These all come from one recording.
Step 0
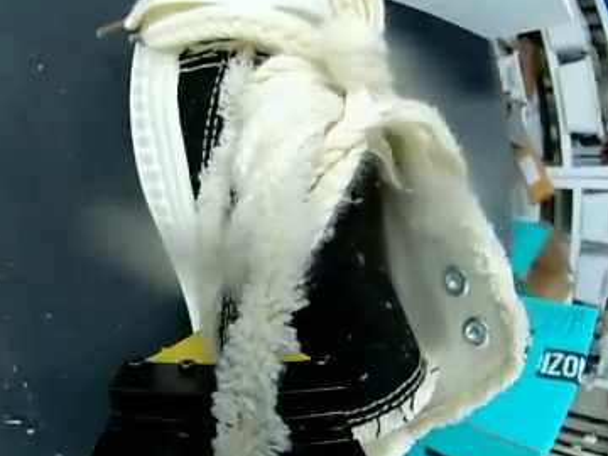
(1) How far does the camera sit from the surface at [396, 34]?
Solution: Approximately 26.1 centimeters.
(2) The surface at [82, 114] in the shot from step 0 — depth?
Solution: Approximately 12.7 centimeters.
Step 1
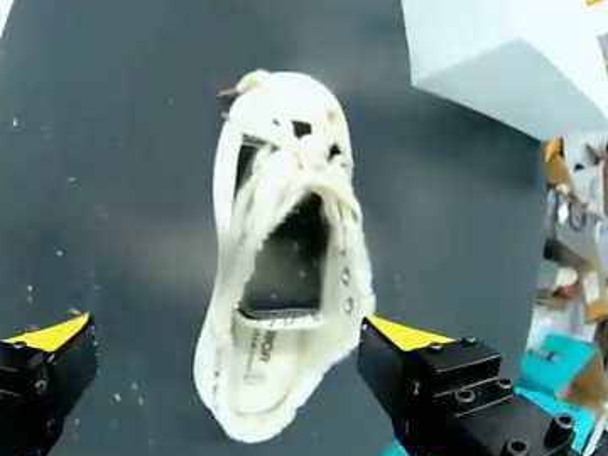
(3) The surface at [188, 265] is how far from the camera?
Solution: I'd say 24.8 centimeters.
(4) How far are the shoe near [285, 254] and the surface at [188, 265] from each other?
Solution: Around 8.0 centimeters, point to point.
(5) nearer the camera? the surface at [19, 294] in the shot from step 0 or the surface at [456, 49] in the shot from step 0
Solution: The surface at [19, 294] in the shot from step 0 is closer.
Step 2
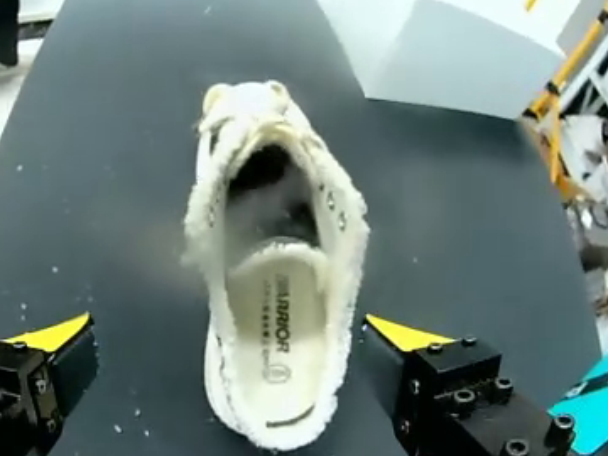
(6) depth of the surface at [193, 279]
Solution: Roughly 23.8 centimeters.
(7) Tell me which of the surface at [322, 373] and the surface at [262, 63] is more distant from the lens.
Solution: That would be the surface at [262, 63].
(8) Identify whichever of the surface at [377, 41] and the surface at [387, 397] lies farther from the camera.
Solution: The surface at [377, 41] is the farther one.
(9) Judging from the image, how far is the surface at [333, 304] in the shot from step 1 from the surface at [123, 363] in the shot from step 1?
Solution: That's roughly 16.0 centimeters.
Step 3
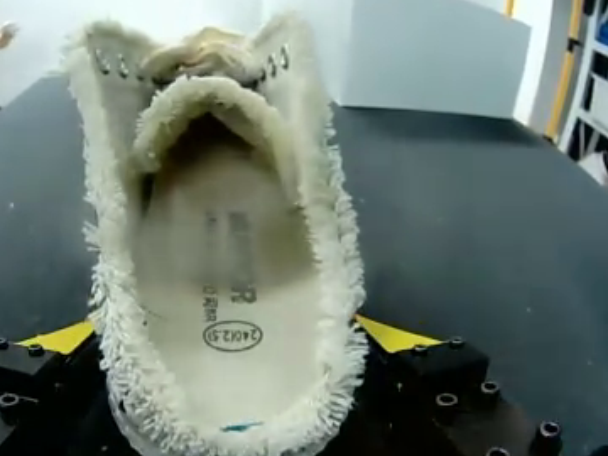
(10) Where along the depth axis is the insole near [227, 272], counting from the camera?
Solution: 12.3 centimeters from the camera.
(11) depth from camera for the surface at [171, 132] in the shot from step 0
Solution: Its depth is about 10.2 centimeters.
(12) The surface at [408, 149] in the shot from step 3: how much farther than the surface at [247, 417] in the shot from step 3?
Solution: Depth difference is 20.7 centimeters.
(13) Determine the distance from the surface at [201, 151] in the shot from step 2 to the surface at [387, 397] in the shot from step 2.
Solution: Around 24.2 centimeters.
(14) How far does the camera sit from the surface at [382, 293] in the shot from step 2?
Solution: I'd say 27.8 centimeters.
